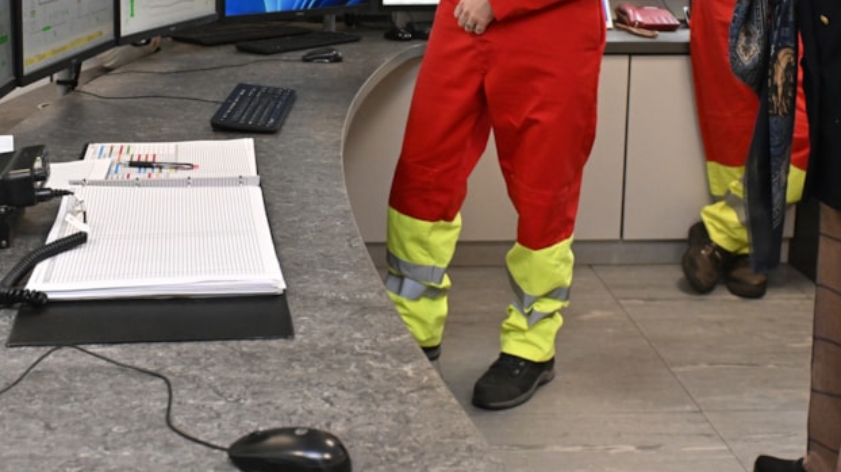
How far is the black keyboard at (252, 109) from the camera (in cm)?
244.4
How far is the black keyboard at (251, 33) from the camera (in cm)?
344.1
